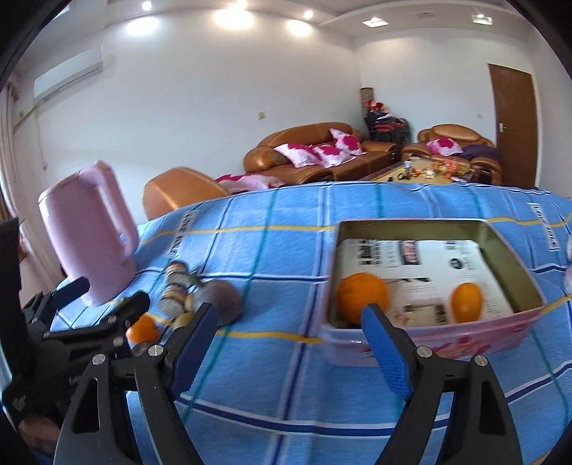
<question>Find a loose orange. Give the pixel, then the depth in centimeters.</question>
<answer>(142, 328), 18 cm</answer>
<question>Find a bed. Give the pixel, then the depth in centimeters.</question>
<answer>can't see any bed</answer>
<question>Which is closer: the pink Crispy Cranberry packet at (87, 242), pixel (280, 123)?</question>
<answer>no pink Crispy Cranberry packet in view</answer>
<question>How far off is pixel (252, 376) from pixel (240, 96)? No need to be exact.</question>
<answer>271 cm</answer>
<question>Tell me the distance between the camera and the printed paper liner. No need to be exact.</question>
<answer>21 cm</answer>
